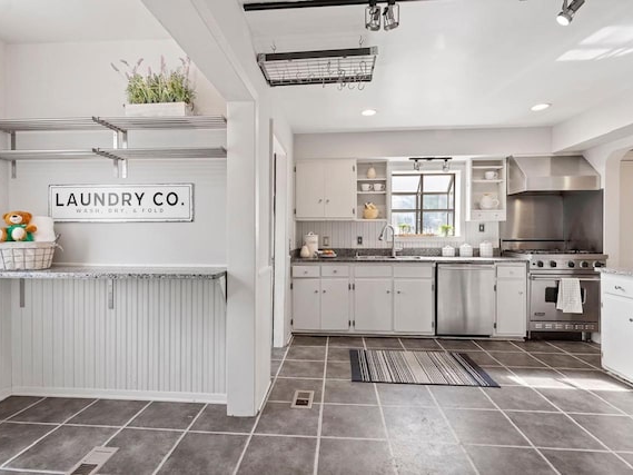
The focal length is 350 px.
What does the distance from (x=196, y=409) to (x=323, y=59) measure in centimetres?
255

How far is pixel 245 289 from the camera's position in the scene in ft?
7.52

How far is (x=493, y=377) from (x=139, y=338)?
9.35 ft

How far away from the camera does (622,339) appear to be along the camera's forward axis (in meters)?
2.87

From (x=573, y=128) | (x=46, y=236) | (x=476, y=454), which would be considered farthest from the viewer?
(x=573, y=128)

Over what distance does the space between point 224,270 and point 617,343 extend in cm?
324

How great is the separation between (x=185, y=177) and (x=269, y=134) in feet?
2.59

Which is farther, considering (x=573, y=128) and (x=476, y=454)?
(x=573, y=128)

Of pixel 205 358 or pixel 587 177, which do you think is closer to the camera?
pixel 205 358

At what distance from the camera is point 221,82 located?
2039 mm

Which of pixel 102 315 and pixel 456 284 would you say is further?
pixel 456 284

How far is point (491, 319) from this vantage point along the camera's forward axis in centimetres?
406

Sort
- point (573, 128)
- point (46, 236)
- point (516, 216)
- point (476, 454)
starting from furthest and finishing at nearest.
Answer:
point (516, 216) → point (573, 128) → point (46, 236) → point (476, 454)

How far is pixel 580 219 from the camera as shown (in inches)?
172

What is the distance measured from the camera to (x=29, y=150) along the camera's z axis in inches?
92.9

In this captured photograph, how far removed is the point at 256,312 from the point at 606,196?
13.5ft

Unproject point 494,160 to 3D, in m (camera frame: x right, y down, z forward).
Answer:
(2.34, -1.01, 4.61)

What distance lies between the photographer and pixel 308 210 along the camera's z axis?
4.47 meters

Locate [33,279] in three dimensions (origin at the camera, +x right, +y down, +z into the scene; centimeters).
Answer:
(-205, 31, 251)

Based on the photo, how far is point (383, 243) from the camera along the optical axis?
4742 mm

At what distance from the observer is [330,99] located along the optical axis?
132 inches

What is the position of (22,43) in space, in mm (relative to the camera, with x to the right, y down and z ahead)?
(-2128, -1401, 2512)

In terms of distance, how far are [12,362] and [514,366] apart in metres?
4.12
